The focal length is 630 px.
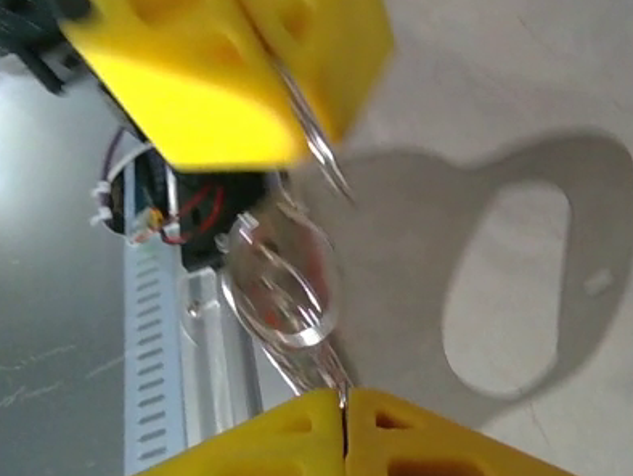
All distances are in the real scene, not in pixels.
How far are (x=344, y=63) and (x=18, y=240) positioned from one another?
0.498m

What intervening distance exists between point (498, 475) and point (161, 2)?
80 mm

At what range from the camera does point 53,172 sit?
0.559 m

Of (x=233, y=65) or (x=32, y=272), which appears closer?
(x=233, y=65)

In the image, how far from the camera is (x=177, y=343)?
41.8 cm

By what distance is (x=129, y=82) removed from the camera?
3.78 inches

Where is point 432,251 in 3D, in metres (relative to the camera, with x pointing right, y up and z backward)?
(0.073, -0.008, -0.395)

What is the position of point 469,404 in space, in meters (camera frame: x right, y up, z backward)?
(0.081, -0.087, -0.337)

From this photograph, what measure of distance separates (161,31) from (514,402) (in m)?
0.294

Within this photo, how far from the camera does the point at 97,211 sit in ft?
1.681

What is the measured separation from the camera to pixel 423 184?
426 millimetres

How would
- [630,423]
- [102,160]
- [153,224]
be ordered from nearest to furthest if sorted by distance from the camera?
[630,423] < [153,224] < [102,160]

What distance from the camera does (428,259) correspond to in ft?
1.290

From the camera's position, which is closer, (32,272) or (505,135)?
(505,135)

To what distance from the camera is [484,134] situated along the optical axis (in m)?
0.432

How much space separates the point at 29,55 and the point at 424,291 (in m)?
0.279

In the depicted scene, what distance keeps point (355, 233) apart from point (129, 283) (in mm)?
169

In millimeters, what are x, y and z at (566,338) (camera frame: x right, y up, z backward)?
(135, -54, -340)

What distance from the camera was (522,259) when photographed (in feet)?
1.222

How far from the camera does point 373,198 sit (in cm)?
43.2

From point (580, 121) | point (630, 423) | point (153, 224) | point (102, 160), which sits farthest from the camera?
point (102, 160)

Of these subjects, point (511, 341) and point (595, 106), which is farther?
point (595, 106)

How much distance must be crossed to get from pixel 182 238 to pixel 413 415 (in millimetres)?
391
